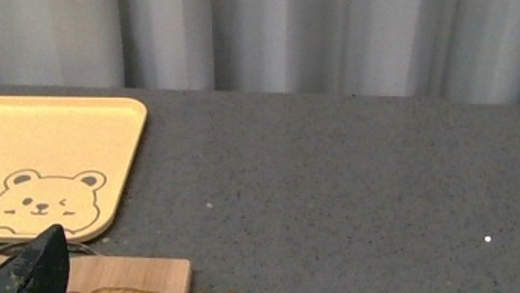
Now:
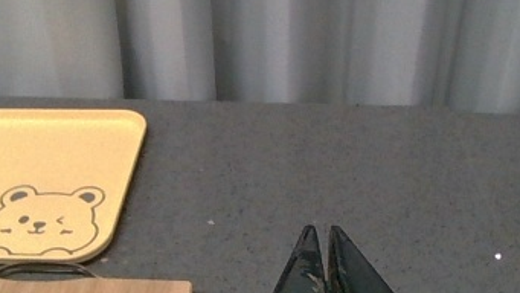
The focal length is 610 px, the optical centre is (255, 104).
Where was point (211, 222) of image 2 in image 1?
[209, 205]
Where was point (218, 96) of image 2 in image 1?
[217, 86]
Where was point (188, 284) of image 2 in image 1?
[187, 262]
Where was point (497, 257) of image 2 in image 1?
[487, 239]
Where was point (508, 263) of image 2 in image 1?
[497, 245]
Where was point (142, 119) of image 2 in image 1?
[143, 107]
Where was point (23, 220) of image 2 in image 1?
[26, 202]
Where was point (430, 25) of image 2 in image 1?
[425, 17]
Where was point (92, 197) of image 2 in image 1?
[93, 181]
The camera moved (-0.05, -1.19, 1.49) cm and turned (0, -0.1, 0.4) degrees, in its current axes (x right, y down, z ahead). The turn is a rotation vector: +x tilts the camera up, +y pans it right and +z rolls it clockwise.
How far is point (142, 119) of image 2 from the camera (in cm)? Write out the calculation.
In image 1: (143, 107)
Lens distortion: small
Corrected for the turn = (143, 107) rotated by (0, 0.1, -0.4) degrees = (144, 108)
Parallax in y = 108 − 119 = -11 px
Pixels from centre = 108 − 104 = 4 px
Depth = (focal length × move down − pixels from centre × move ahead) ÷ parallax = (610 × (-1.19) − 4 × 1.49) ÷ (-11) = (-725.9 − 5.96) ÷ (-11) = -731.86 ÷ (-11) = 66.5 cm
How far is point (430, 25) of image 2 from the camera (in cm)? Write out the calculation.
In image 1: (425, 17)
Lens distortion: small
Corrected for the turn = (425, 17) rotated by (0, 0.1, -0.4) degrees = (426, 16)
Parallax in y = 16 − 25 = -9 px, too small to triangulate
Depth by eye ≈ 67.0 cm
